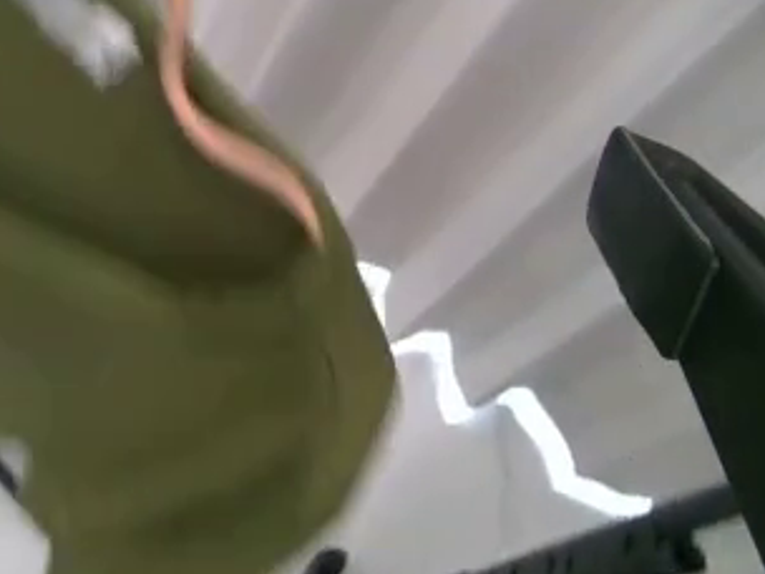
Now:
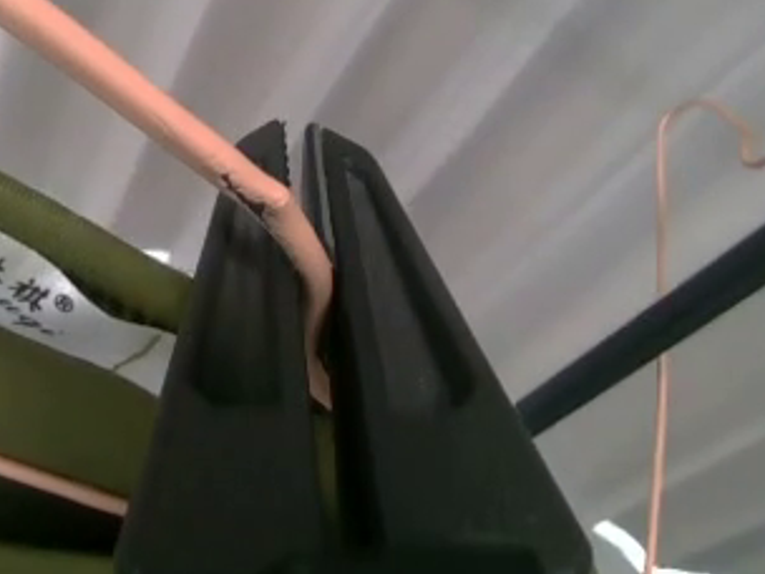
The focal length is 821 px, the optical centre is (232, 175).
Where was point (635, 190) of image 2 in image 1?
out of view
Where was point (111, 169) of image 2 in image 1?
[364, 159]
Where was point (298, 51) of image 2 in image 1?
[587, 79]
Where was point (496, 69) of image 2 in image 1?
out of view
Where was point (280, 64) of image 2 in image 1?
[564, 88]
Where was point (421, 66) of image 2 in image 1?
[722, 121]
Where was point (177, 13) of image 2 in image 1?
[470, 18]
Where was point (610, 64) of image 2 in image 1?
out of view
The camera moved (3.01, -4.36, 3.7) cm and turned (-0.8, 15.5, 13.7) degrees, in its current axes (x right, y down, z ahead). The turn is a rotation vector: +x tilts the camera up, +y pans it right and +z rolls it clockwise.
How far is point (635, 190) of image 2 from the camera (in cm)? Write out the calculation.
In image 1: out of view, so can't triangulate
Estimated depth ≈ 105.4 cm
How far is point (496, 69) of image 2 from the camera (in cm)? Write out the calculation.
In image 1: out of view, so can't triangulate
Estimated depth ≈ 101.4 cm
